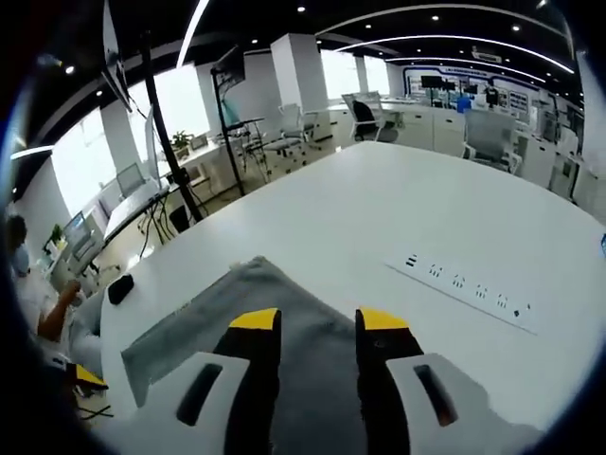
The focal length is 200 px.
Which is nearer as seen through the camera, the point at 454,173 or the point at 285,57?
the point at 454,173

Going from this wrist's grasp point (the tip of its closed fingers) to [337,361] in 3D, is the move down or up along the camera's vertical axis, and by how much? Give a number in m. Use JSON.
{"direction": "down", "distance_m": 0.099}

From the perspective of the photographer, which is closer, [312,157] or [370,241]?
[370,241]

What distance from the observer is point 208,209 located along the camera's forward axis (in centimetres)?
239.3

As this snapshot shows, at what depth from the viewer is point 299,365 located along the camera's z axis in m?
0.182

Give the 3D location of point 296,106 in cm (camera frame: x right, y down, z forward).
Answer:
(-25.5, -177.6, 273.8)

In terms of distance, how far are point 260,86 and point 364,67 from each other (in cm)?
333.6

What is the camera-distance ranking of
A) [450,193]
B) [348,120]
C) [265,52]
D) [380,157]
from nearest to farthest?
[450,193] → [380,157] → [348,120] → [265,52]

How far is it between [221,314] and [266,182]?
8.187 ft

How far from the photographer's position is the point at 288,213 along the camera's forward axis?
0.452 meters

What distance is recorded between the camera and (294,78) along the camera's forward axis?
10.570ft

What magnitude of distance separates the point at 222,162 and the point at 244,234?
259.0 centimetres

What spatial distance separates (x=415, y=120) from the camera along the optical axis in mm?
2000

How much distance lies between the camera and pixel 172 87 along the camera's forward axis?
104.01 inches

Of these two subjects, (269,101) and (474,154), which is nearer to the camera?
(474,154)

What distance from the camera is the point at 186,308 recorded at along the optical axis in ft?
0.867

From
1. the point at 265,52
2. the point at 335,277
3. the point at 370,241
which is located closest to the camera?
the point at 335,277

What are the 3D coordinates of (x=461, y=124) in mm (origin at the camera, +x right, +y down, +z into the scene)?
(1576, -1027, 1507)

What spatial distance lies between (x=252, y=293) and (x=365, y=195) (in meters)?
0.328

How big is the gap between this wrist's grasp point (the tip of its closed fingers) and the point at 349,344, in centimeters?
11.2

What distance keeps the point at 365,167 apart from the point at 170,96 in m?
4.401

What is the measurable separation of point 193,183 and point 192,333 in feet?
12.051

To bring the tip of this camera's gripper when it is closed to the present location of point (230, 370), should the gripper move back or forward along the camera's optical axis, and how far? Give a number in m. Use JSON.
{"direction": "back", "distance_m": 0.080}

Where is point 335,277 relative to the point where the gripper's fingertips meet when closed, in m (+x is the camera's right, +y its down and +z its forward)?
(0.022, 0.027, 0.158)

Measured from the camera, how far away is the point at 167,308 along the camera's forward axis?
26.5 cm

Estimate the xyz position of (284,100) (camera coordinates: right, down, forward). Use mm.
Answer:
(-624, -2609, 3755)

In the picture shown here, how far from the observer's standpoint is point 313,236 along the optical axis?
1.221ft
